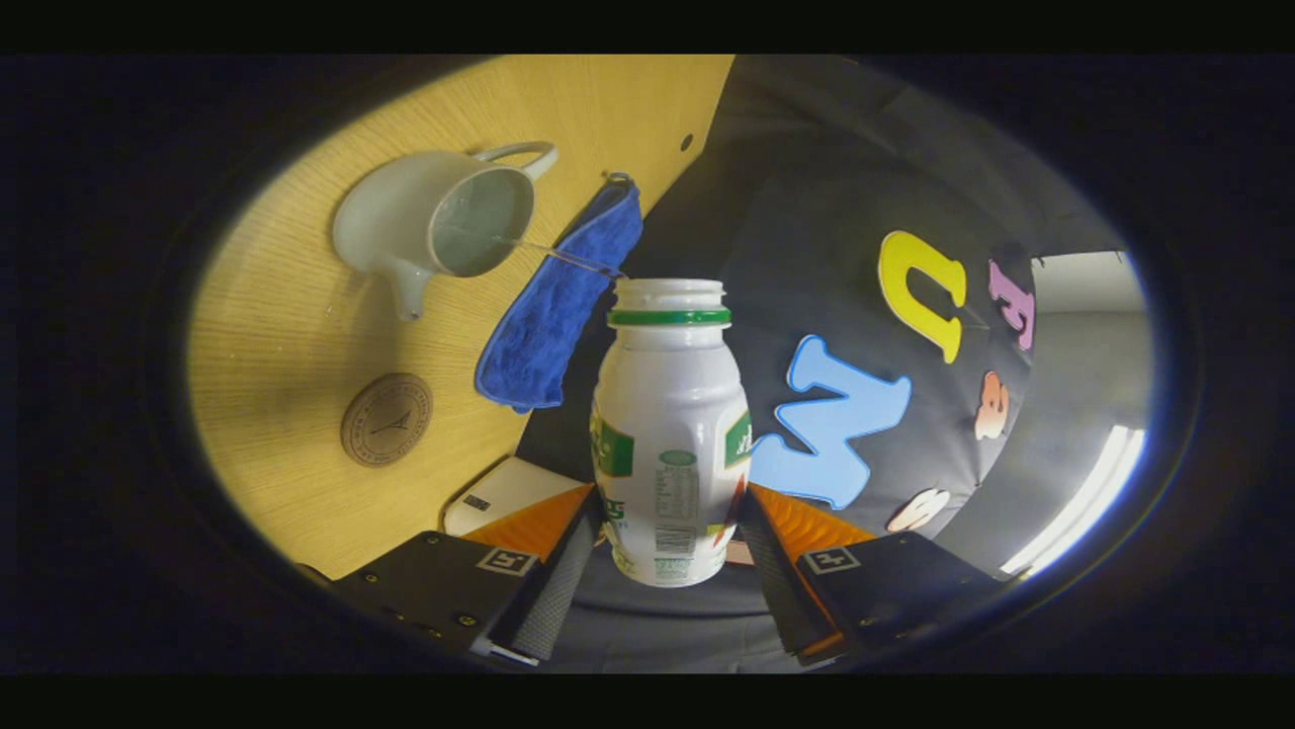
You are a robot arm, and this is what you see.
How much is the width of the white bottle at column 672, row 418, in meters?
0.057 m.
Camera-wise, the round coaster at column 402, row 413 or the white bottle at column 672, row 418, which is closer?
The white bottle.
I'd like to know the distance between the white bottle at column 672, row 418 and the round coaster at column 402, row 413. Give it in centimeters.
21.3 cm.
